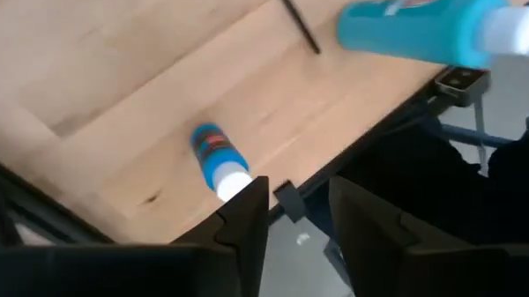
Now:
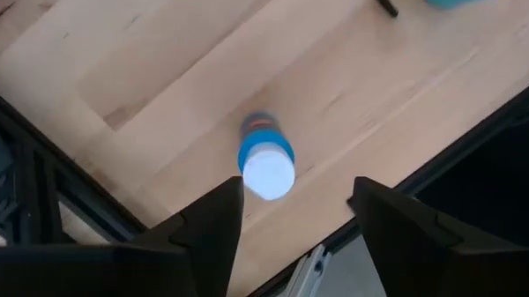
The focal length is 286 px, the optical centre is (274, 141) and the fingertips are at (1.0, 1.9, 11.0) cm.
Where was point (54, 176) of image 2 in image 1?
[1, 194]
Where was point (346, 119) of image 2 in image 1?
[277, 129]
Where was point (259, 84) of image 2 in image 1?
[206, 102]
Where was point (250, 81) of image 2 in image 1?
[200, 99]
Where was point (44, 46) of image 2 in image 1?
out of view
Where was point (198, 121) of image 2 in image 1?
[151, 131]
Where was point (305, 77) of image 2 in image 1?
[246, 96]
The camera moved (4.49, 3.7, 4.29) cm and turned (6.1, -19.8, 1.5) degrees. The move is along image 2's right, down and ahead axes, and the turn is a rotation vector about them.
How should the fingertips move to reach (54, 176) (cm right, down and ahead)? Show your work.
In image 1: (1, 194)
Lens distortion: small
Corrected for the turn = (1, 194) rotated by (-6.1, 19.8, -1.5) degrees = (145, 216)
Shift in x = 145 - 54 = 91 px
Pixels from centre = 145 - 274 = -129 px
Depth = (focal length * move right - pixels from centre * move ahead) / shift = (286 * 4.49 - (-129) * 4.29) / 91 = (1284.14 - (-553.41)) / 91 = 1837.55 / 91 = 20.2 cm
Right of the camera ~ -15.8 cm
Down from the camera ~ 2.5 cm
Offset = (right, down, depth) - fingertips = (-15.8, 2.5, 20.2) - (1.0, 1.9, 11.0) = (-16.8, 0.6, 9.2) cm
If I closed now, would that point be between the fingertips? no
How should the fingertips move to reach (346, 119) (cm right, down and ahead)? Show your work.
In image 1: (277, 129)
Lens distortion: small
Corrected for the turn = (277, 129) rotated by (-6.1, 19.8, -1.5) degrees = (381, 159)
Shift in y = 159 - 119 = 40 px
Pixels from centre = 159 - 141 = 18 px
Depth = (focal length * move down - pixels from centre * move ahead) / shift = (286 * 3.7 - 18 * 4.29) / 40 = (1058.2 - 77.22) / 40 = 980.98 / 40 = 24.5 cm
Right of the camera = (x - centre x) * depth / focal length = (346 - 274) * 24.5 / 286 = 6.2 cm
Down from the camera = (y - centre y) * depth / focal length = (119 - 141) * 24.5 / 286 = -1.9 cm
Offset = (right, down, depth) - fingertips = (6.2, -1.9, 24.5) - (1.0, 1.9, 11.0) = (5.2, -3.8, 13.5) cm
If I closed now, would that point be between the fingertips? no
